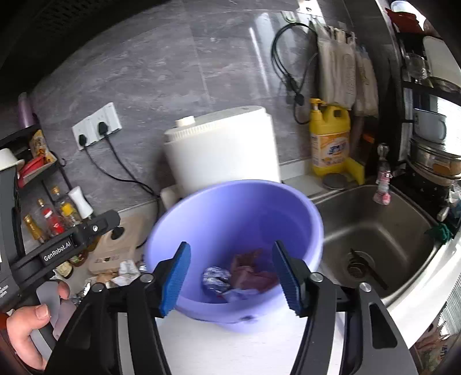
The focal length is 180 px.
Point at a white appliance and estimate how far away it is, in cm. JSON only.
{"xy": [228, 145], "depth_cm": 25.7}
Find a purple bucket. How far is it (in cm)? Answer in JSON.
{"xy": [224, 220], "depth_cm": 28.5}
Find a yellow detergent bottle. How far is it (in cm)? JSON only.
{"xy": [330, 124], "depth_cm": 41.8}
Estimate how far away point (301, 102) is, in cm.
41.9
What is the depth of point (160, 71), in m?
0.35
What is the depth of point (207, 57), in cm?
35.5
